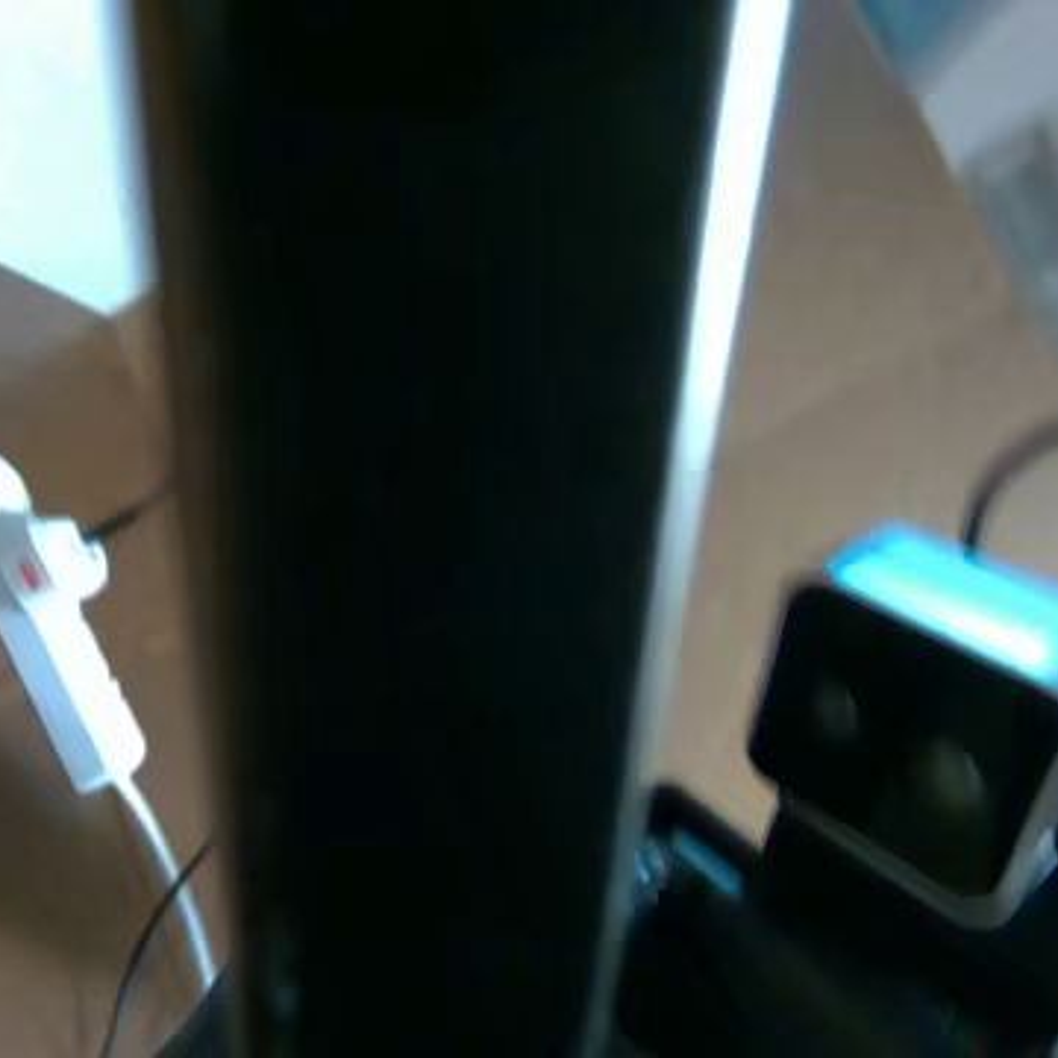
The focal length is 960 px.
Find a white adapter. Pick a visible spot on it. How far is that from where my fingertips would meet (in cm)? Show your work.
Where the fingertips would meet: at (398, 867), depth ≈ 9.5 cm
White adapter: at (36, 568), depth ≈ 52.3 cm
Forward = object depth - fingertip depth = 52.3 - 9.5 = 42.8 cm
Right of the fingertips ≈ -20.3 cm
Down from the fingertips ≈ -1.2 cm
Straight-line distance = sqrt(forward^2 + right^2 + down^2) = sqrt(42.8^2 + (-20.3)^2 + (-1.2)^2) = 47.4 cm
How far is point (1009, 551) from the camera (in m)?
0.86
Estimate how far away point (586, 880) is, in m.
0.06
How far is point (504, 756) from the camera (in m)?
0.06
